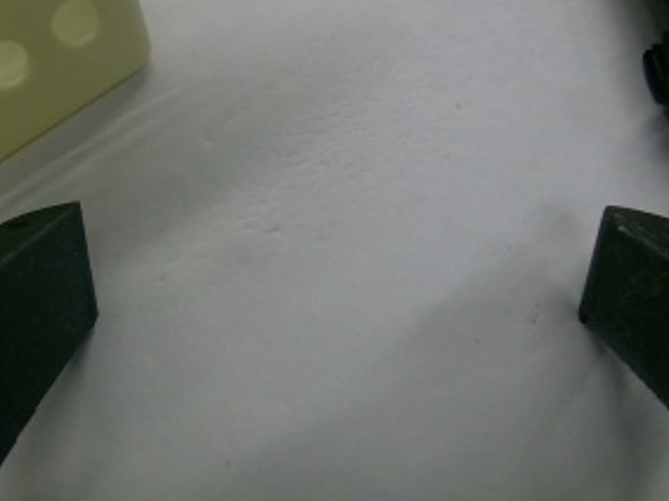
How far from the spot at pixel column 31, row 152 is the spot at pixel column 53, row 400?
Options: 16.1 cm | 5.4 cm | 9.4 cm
5.4 cm
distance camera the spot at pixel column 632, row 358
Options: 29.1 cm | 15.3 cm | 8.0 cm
8.0 cm
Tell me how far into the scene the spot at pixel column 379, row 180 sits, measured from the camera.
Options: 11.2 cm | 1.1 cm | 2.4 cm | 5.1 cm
11.2 cm
